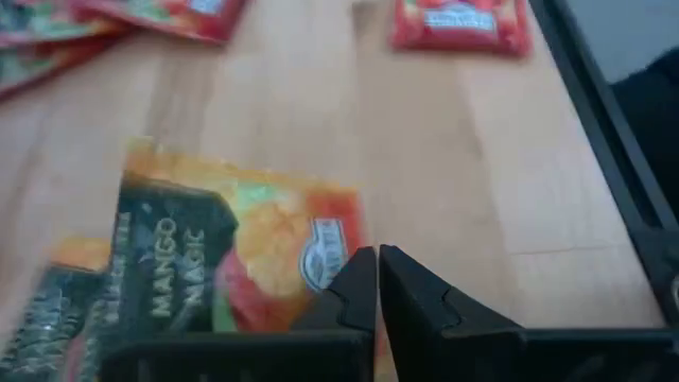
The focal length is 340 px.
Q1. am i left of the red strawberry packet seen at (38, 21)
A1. no

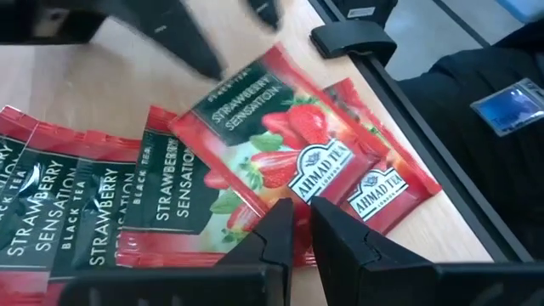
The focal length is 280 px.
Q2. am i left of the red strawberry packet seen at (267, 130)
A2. no

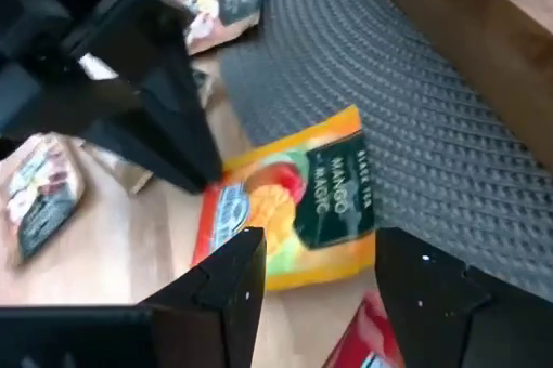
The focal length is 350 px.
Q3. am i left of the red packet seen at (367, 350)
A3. yes

